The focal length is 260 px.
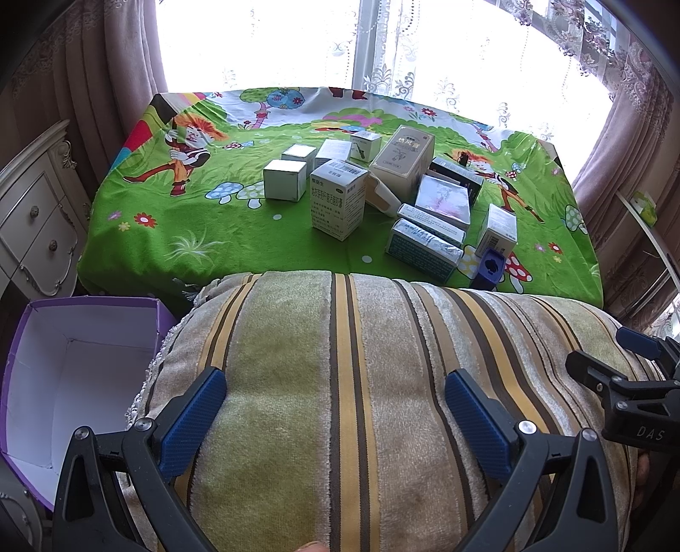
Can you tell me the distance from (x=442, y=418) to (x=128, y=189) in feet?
1.419

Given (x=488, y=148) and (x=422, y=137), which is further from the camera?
(x=488, y=148)

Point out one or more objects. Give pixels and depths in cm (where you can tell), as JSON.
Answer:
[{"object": "striped plush cushion", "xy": [361, 382], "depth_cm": 10.7}, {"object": "tall beige box", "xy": [404, 157], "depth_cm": 28.2}, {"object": "white dresser", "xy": [34, 212]}, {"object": "empty purple box", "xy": [64, 382]}, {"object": "white medicine box", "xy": [338, 200], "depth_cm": 22.5}, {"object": "green cartoon cloth", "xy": [179, 238], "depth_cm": 25.6}]

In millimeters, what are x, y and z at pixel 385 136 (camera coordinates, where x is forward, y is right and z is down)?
(487, 109, -340)

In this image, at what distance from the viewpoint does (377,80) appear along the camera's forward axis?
0.558 meters

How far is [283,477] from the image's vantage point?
7.5cm

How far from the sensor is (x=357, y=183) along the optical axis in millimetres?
223

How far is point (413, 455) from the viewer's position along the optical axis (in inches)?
3.22

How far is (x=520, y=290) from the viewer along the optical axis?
24.8cm

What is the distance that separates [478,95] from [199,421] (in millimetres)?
933

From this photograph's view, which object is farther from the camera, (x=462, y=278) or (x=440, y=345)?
(x=462, y=278)

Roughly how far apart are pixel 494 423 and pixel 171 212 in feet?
1.231

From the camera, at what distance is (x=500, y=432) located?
0.064m

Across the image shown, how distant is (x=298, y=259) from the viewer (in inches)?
9.79

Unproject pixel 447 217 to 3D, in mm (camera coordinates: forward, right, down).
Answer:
(256, 121, -82)

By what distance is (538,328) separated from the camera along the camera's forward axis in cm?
14.1

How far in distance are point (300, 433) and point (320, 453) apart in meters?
0.011

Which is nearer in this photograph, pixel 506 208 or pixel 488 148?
pixel 506 208
